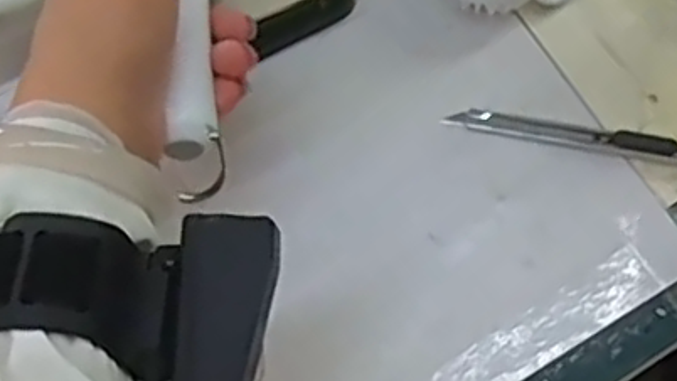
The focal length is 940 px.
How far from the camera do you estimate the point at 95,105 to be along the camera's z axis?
12.52 inches

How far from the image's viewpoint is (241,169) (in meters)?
0.42

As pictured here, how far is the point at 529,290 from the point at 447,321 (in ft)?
0.12

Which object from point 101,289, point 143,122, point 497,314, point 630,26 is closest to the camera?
point 101,289

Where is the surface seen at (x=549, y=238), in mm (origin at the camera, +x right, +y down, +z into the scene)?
(93, 21, 409)

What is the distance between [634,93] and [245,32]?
183mm

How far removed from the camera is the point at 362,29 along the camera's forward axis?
0.45 metres

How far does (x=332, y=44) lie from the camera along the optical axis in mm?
447

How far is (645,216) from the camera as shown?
40.7 cm

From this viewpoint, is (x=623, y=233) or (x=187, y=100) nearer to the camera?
(x=187, y=100)

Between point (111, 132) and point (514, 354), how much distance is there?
0.19m

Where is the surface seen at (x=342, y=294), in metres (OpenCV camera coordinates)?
(0.002, 0.043, 0.402)

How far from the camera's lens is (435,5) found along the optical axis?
1.483 ft

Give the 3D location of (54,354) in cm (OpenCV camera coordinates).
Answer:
(-7.5, 4.3, 26.2)

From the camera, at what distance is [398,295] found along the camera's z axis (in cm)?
40.3

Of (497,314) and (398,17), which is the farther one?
(398,17)

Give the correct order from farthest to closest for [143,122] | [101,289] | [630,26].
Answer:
[630,26], [143,122], [101,289]

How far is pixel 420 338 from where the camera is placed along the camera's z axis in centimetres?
39.6

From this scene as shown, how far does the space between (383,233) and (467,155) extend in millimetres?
53

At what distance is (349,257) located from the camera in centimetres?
40.7

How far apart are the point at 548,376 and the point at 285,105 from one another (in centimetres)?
16.6

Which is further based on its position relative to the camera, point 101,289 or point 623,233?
point 623,233

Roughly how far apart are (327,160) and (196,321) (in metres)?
0.14
